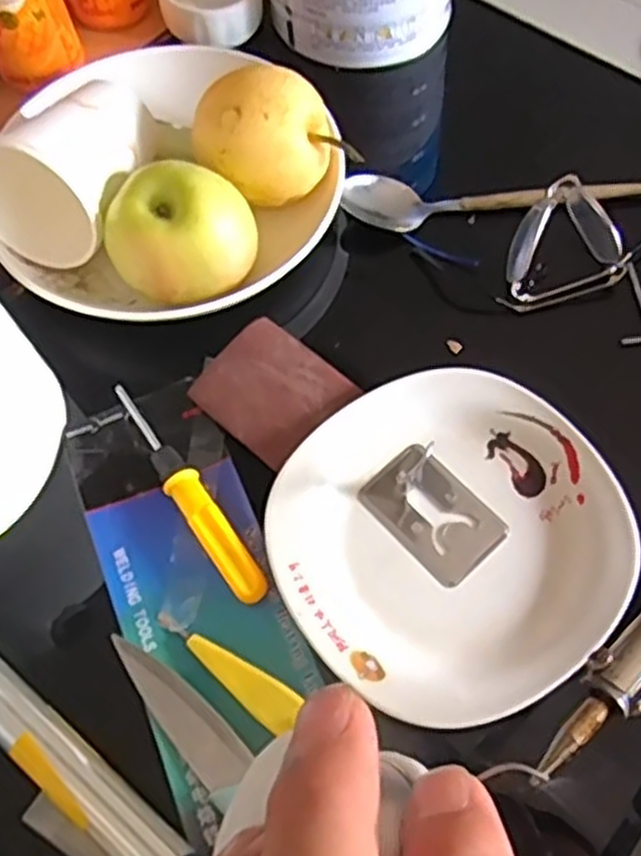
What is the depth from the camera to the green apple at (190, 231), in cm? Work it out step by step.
Opposite edges: (103, 231), (258, 231)
Actual span parallel to the image plane ≈ 8.2 cm
Apparent span = 258 - 103 = 155 px
Focal length ≈ 790 px
Distance = focal length · actual span / apparent span = 790 · 8.2 / 155 = 41.8 cm
